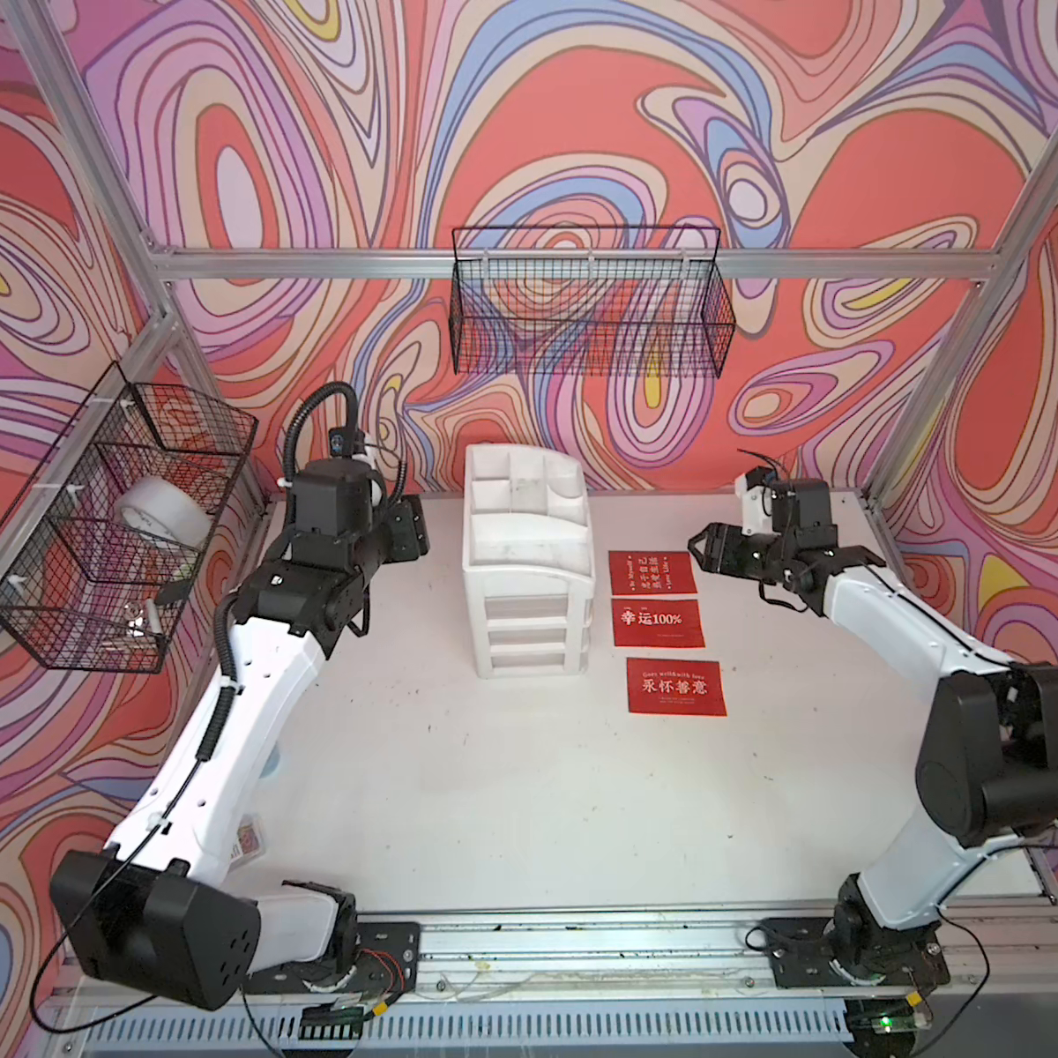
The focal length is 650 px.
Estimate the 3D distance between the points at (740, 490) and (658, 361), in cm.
31.1
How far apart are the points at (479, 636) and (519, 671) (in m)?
0.118
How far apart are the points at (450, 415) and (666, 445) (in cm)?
39.8
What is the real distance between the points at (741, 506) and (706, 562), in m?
0.087
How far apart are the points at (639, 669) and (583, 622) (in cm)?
17.1
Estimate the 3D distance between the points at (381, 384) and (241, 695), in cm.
74.2
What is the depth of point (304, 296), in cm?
96.6
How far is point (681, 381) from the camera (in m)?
1.099
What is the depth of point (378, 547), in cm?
63.4
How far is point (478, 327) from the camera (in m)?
1.022
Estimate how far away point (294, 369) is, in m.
1.065
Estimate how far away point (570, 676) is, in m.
0.985
